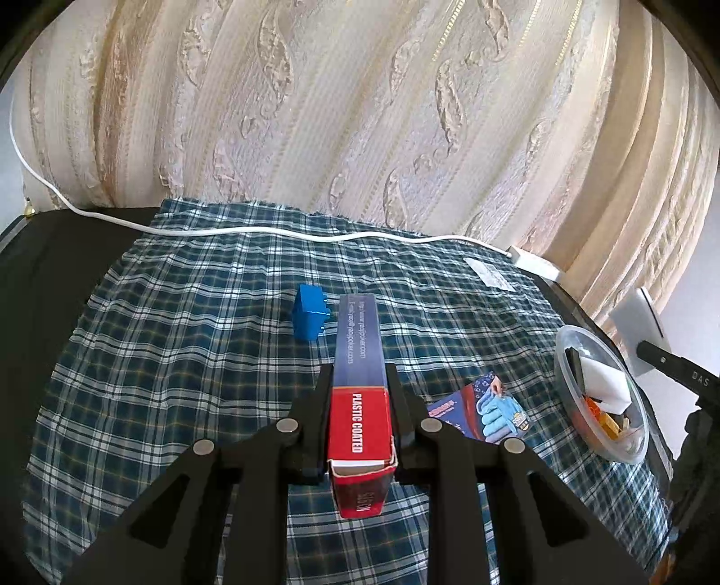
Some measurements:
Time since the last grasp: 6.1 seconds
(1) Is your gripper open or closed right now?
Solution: It is closed around an object, with its fingers held apart by it.
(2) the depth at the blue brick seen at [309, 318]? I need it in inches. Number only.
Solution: 8.0
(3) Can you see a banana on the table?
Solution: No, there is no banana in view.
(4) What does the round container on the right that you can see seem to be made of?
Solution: Clear plastic
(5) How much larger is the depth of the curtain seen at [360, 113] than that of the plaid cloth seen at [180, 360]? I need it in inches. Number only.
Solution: 4.7
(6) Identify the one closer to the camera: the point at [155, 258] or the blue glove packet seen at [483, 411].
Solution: blue glove packet seen at [483, 411]
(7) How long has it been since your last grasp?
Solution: 6.1 seconds
